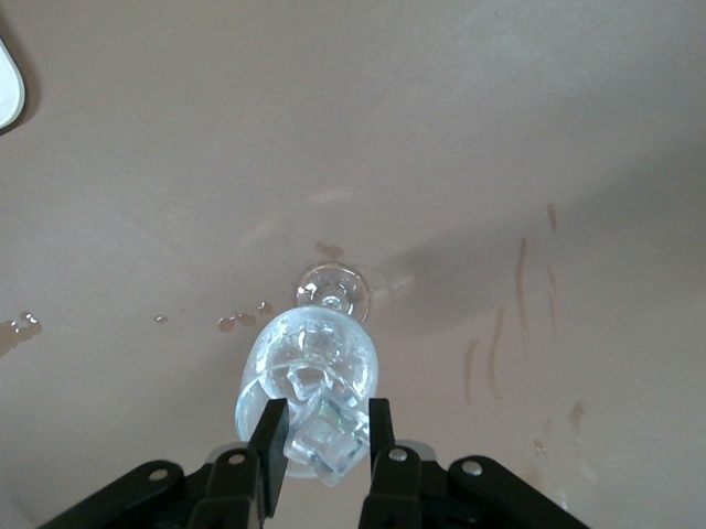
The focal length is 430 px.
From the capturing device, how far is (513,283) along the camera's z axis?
387mm

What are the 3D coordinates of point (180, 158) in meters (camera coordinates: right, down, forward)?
(-0.153, -0.095, 0.372)

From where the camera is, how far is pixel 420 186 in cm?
37.0

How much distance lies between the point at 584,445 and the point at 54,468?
55.1 cm

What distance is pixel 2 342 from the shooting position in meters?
0.418

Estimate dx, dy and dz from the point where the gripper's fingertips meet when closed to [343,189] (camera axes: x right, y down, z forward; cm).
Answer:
(0.0, -12.7, 21.0)

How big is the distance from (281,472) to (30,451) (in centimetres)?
45.8

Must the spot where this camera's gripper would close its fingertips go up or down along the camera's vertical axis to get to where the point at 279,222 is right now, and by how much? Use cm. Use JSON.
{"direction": "up", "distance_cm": 9.9}

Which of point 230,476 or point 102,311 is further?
point 102,311

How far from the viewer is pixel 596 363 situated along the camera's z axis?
40.1 cm

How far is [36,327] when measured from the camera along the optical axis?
1.355ft

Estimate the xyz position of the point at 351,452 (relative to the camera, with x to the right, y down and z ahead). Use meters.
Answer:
(-0.002, 0.074, 0.170)

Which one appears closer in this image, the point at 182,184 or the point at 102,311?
the point at 182,184

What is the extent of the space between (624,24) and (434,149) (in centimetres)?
17.5

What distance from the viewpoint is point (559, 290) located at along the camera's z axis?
1.267ft

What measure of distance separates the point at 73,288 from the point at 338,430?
35.4 cm

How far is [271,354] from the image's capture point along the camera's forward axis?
0.183m

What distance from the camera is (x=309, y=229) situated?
15.06 inches

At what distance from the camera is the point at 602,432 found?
41.7cm

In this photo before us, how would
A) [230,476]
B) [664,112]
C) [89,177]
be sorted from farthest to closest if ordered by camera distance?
[89,177]
[664,112]
[230,476]

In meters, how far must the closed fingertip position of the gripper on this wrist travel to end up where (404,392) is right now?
0.266

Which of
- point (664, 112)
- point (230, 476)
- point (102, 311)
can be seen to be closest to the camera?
point (230, 476)

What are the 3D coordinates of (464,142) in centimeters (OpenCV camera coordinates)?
(9.3, -10.5, 36.1)

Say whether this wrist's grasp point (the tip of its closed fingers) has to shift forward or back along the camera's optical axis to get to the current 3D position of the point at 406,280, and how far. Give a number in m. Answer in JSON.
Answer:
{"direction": "forward", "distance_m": 0.226}

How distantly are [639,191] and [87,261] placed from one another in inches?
19.65

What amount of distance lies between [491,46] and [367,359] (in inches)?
11.41
